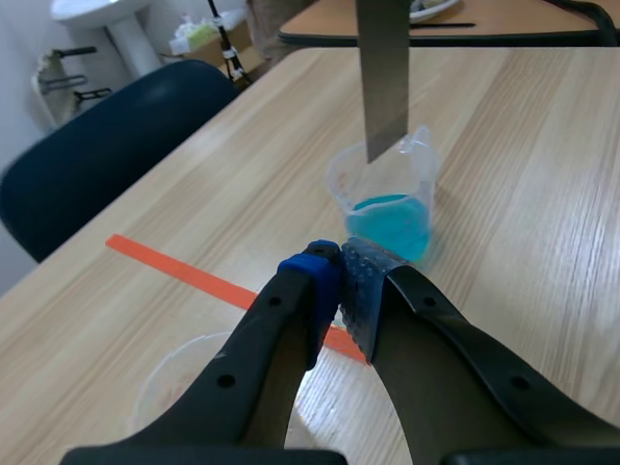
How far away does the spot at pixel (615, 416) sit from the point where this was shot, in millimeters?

roughly 250 mm

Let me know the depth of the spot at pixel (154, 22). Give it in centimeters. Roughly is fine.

roughly 226 cm

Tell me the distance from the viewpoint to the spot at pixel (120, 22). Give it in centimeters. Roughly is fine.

roughly 212 cm

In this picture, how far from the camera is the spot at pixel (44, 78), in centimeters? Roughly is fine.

roughly 186 cm

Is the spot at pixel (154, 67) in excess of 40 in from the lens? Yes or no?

yes

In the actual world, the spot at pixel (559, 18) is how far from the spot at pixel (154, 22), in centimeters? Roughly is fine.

roughly 221 cm

